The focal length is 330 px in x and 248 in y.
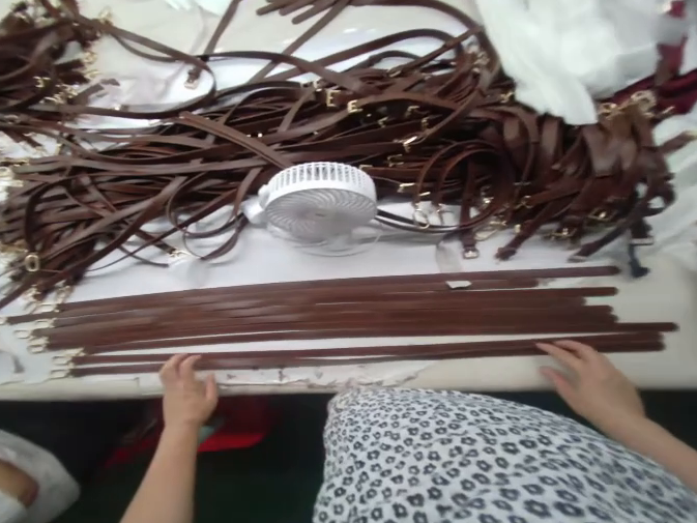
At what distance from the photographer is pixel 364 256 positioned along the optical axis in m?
0.626

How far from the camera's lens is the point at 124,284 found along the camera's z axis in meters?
0.620

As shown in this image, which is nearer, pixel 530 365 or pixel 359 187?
pixel 359 187

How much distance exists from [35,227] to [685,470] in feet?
3.549

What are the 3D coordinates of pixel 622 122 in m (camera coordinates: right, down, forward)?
(0.410, -0.280, 0.601)

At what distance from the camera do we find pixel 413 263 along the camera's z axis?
626 millimetres

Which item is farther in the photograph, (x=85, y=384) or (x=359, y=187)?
(x=85, y=384)

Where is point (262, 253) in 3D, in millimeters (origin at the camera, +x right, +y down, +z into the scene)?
(-170, -22, 623)

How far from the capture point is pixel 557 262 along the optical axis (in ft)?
2.034

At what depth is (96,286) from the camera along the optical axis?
2.020 feet

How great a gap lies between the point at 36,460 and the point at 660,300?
4.535ft

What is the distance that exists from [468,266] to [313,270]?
274 millimetres

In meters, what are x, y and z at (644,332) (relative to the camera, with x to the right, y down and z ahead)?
(0.476, 0.158, 0.613)

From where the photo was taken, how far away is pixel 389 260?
626 mm

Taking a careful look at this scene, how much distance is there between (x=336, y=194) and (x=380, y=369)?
1.290ft

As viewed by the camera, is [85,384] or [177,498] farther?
[85,384]

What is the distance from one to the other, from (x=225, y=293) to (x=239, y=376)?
20.7cm

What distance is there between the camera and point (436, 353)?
0.581 metres

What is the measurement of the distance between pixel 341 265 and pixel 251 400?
1.882ft

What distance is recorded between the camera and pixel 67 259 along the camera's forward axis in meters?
0.605

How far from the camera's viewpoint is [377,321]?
591 millimetres
